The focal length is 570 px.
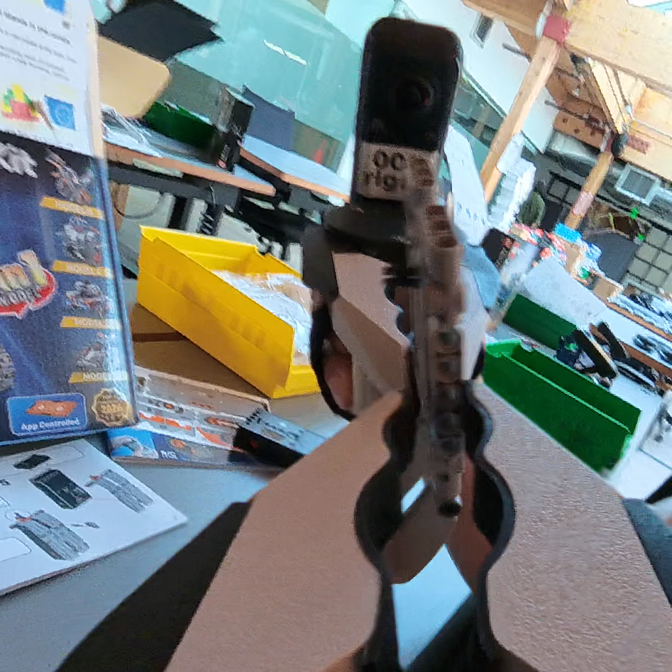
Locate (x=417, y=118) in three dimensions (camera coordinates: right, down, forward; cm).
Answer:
(4.3, -9.7, 28.9)

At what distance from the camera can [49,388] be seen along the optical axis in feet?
1.560

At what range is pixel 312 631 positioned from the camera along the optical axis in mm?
69

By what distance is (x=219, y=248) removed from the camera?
3.132ft

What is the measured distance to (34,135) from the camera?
62.8 cm

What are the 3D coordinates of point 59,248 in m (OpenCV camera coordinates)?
(-0.201, -0.056, 0.506)

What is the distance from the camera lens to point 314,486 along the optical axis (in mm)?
98

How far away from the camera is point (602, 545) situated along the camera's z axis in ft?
0.247

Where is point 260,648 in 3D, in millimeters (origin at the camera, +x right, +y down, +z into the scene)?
(-9, 39, 68)

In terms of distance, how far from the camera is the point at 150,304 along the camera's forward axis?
0.858 m

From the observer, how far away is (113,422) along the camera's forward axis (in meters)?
0.507

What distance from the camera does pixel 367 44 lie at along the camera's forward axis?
0.271 meters
